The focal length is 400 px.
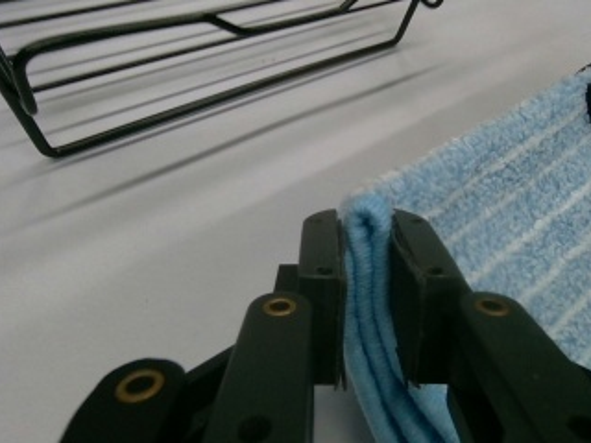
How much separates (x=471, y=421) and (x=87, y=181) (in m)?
0.15

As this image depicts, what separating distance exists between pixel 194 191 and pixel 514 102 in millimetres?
193

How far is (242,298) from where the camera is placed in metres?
0.14

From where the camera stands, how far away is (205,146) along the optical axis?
0.586 feet

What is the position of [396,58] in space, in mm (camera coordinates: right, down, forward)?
(60, -98, 235)

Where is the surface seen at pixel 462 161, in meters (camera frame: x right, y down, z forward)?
(0.054, -0.019, 0.125)

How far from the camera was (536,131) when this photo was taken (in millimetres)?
137

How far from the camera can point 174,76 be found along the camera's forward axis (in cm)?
19.8

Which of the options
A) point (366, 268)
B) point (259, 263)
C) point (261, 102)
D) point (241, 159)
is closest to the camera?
point (366, 268)

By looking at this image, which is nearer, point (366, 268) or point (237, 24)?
point (366, 268)

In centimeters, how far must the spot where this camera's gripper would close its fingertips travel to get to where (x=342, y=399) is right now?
5.2

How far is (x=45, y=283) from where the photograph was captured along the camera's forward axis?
138 mm

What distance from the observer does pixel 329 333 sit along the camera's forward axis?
77mm

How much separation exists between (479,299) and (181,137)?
14.8cm

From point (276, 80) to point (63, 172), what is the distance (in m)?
0.11

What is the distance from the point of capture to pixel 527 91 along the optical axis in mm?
240

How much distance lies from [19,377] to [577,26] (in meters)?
0.40

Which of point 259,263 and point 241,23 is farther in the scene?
point 241,23

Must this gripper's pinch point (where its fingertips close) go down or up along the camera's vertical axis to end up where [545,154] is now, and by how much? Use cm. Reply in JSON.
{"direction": "up", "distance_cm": 3.2}

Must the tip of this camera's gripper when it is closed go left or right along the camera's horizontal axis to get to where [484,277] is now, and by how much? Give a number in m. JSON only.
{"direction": "right", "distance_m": 0.044}

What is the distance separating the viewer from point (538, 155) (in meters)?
0.14

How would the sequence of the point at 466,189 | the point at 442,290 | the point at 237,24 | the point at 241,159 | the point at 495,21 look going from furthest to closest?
the point at 495,21, the point at 237,24, the point at 241,159, the point at 466,189, the point at 442,290

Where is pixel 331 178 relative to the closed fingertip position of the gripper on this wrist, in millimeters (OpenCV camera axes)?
(-1, -27, 67)

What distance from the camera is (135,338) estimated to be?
5.23 inches

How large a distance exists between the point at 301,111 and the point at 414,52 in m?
0.10

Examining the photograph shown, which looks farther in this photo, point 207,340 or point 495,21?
point 495,21

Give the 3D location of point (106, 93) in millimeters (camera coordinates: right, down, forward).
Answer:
(-85, -58, 186)
